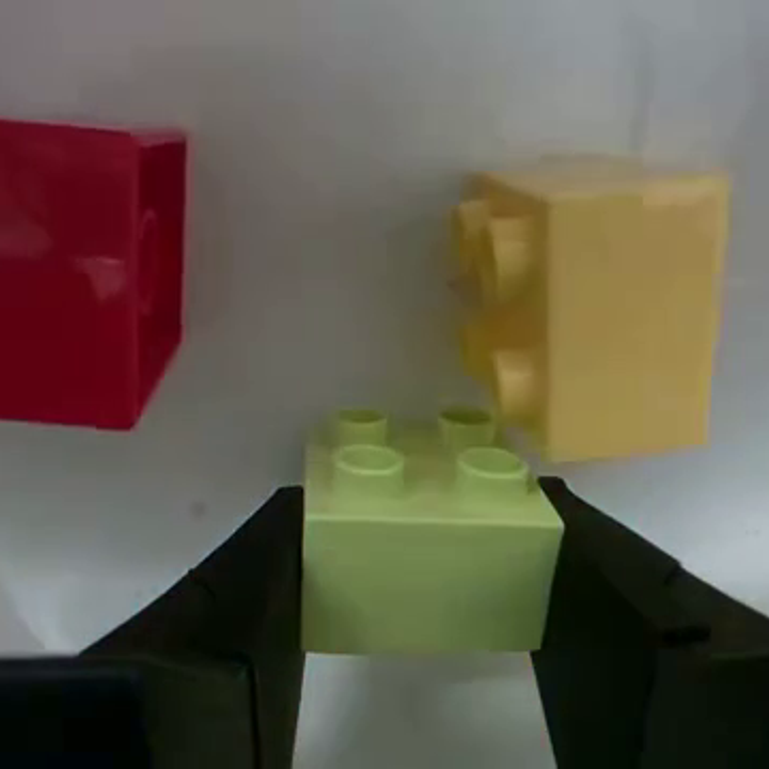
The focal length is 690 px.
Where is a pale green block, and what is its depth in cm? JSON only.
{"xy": [432, 537], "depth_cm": 8.2}
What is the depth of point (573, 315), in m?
0.075
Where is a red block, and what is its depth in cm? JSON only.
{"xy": [48, 199], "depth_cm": 7.4}
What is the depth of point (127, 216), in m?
0.075
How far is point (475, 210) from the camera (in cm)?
8.7
